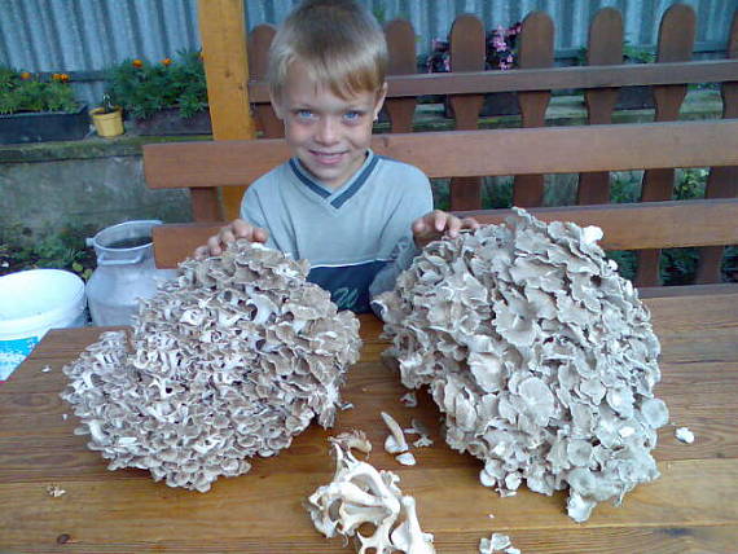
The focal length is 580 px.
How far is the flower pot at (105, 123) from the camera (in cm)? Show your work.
Edge pixels: (91, 122), (124, 122)
Real size ≈ 22.9 cm
Size in the image = 124 - 91 = 33 px
Depth = focal length * real size / size in the image = 580 * 22.9 / 33 = 402.5 cm
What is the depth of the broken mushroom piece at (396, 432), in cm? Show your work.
Edge pixels: (385, 412), (390, 453)
Real size ≈ 8.1 cm
Size in the image = sqrt((390 - 385)^2 + (453 - 412)^2) = 41 px
Depth = focal length * real size / size in the image = 580 * 8.1 / 41 = 114.6 cm
